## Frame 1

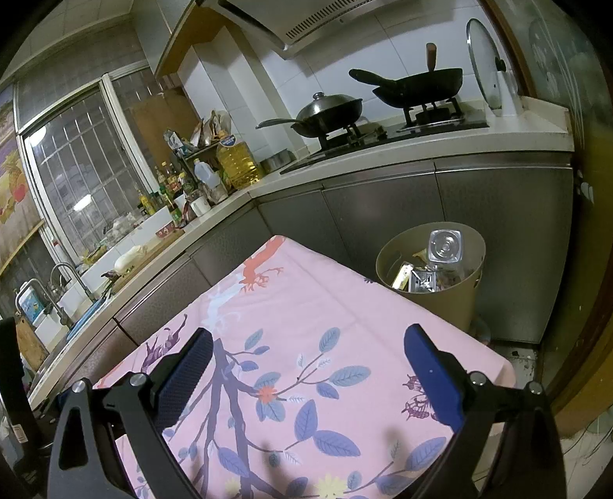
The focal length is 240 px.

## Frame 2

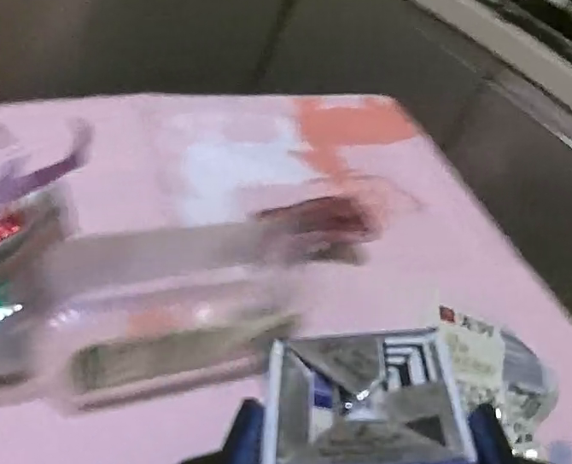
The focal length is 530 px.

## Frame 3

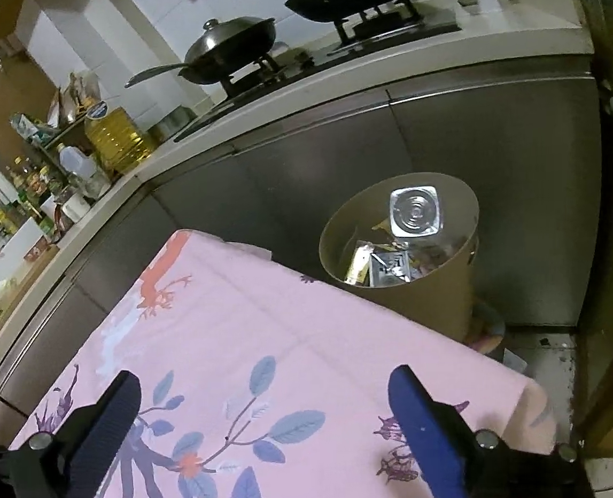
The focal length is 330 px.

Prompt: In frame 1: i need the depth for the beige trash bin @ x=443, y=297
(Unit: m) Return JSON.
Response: {"answer_m": 0.301}

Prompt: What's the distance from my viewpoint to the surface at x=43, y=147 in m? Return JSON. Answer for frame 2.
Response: {"answer_m": 0.347}

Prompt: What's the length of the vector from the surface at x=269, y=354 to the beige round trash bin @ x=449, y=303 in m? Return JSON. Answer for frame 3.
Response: {"answer_m": 0.211}

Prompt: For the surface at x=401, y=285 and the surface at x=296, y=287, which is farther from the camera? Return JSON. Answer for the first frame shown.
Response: {"answer": "surface at x=296, y=287"}

